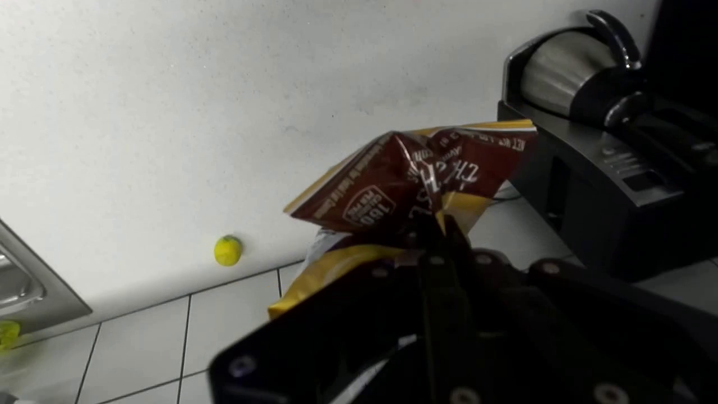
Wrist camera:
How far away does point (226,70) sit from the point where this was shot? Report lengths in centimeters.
Estimated at 64.7 centimeters.
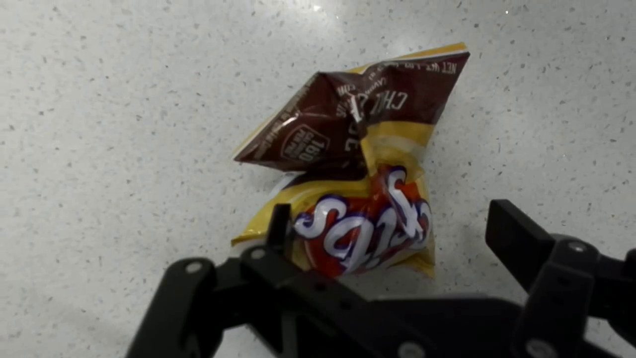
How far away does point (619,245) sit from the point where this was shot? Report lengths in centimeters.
Estimated at 21.5 centimeters.
